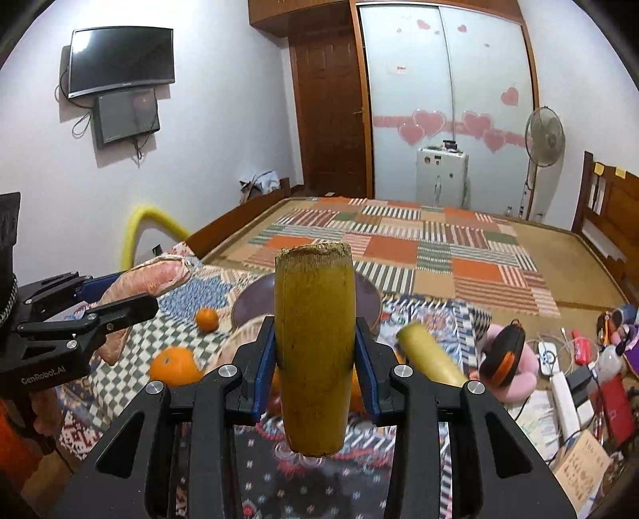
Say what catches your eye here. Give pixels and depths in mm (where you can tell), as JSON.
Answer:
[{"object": "power strip", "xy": [565, 399]}, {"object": "pomelo segment", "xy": [148, 280], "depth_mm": 142}]

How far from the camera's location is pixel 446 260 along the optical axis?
739 mm

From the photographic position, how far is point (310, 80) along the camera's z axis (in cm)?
220.0

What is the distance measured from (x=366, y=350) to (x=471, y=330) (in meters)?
0.255

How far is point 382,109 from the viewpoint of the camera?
167.9cm

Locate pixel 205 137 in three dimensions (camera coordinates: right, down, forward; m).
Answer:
(-0.771, -0.920, 1.500)

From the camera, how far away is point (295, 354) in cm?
9.2

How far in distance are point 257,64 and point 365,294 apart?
8.443 feet

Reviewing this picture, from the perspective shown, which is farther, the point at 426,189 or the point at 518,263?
the point at 426,189

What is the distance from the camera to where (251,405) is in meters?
0.066

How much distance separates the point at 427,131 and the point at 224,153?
163.2cm

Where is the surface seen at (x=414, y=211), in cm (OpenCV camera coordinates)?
(50.3, -26.1, 112.0)

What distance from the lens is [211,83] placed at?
54.68 inches

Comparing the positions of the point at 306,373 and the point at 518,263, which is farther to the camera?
the point at 518,263

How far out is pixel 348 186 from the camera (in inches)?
106.53

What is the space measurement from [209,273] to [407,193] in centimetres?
191.7

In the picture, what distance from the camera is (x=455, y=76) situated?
1.254 m

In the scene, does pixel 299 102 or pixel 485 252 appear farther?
pixel 299 102
